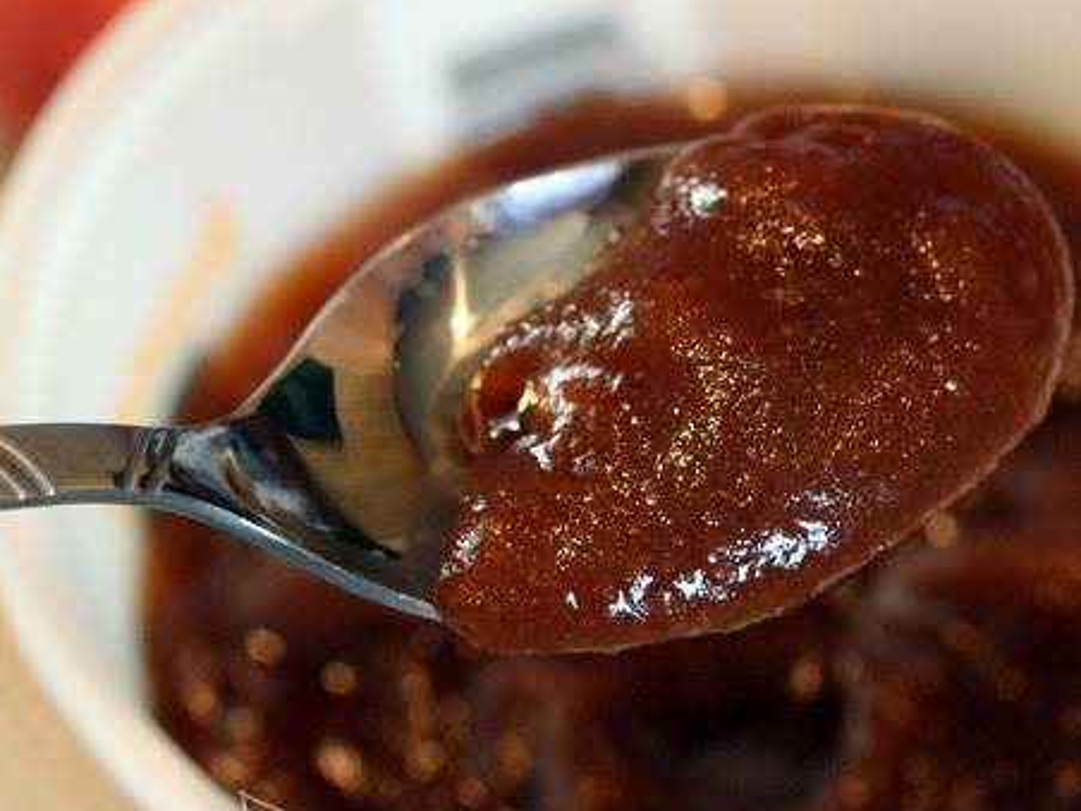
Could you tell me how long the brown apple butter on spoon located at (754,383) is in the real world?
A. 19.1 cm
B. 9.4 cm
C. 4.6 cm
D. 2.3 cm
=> C.
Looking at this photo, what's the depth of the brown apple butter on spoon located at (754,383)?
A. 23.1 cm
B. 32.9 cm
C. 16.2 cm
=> C.
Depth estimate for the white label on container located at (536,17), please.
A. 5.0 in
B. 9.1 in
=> B.
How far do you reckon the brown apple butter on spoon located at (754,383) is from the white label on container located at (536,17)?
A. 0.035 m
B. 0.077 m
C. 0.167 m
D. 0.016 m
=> B.
